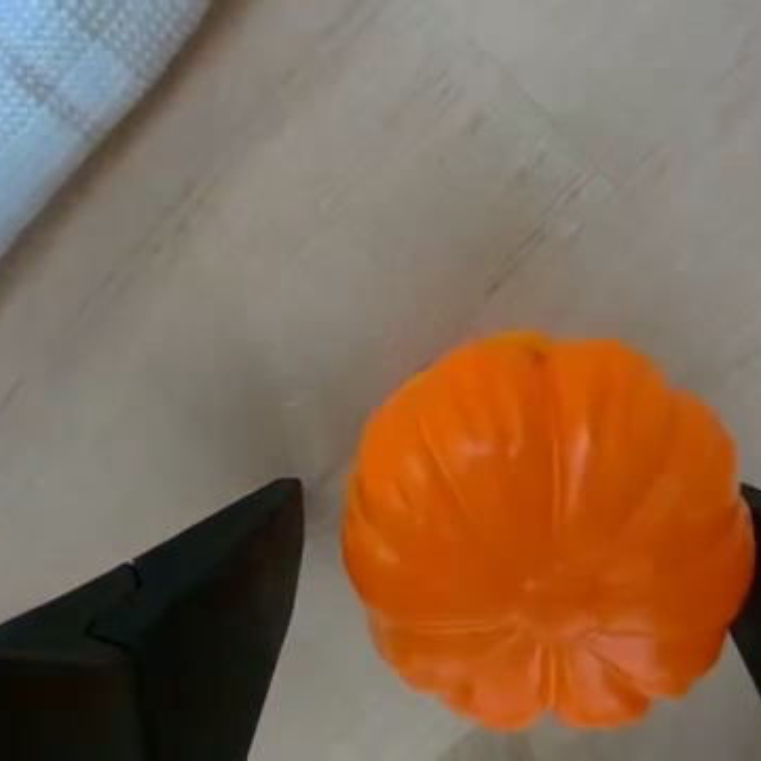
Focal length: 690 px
Find: distance between gripper tips and the ribbed orange at 544,527. Don't use digits. -> four centimetres
